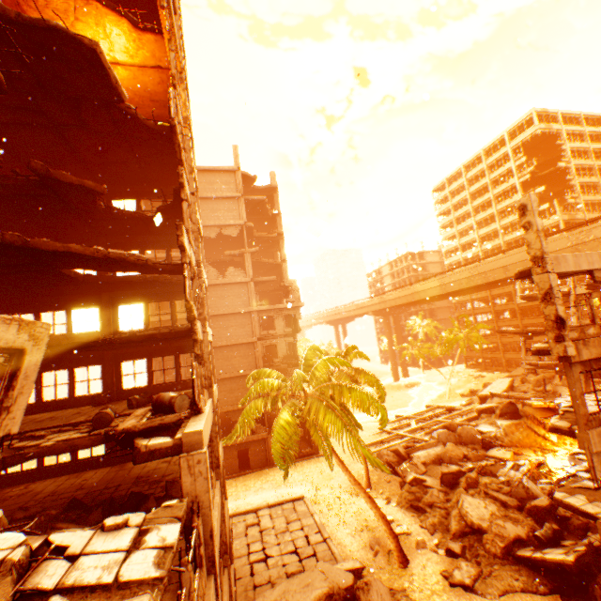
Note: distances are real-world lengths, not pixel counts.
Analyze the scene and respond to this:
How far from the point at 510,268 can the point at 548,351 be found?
32246 mm

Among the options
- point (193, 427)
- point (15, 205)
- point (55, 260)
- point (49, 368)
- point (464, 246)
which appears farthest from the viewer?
point (464, 246)

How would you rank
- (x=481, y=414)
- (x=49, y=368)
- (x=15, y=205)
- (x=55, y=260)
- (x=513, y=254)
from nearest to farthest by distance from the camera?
1. (x=55, y=260)
2. (x=15, y=205)
3. (x=49, y=368)
4. (x=481, y=414)
5. (x=513, y=254)

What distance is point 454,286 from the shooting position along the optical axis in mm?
47250

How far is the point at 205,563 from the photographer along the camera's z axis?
21.0ft

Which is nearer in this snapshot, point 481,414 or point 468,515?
point 468,515

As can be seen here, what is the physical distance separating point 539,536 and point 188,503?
15.9 m

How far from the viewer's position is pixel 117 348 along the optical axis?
13.9 m

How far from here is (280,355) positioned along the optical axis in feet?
102

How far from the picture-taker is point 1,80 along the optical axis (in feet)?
22.9

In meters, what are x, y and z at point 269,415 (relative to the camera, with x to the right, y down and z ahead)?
(-3.66, 13.78, 36.00)

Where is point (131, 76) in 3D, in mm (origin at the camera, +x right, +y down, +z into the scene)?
(-7695, -10225, 13719)

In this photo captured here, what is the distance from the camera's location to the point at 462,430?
86.3 ft

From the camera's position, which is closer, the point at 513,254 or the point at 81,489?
the point at 81,489

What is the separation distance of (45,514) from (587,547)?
19648 millimetres

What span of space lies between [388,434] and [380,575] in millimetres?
21001

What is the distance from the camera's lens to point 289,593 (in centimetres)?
1112

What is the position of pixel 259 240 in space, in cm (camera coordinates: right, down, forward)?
(-509, -743, 3744)

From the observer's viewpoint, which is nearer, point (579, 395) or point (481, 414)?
point (579, 395)

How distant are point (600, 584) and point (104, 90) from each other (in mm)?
24871

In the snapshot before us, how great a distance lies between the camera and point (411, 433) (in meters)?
33.4

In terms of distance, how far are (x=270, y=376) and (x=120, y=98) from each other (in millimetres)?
14110

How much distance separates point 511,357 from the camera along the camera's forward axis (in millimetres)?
55312
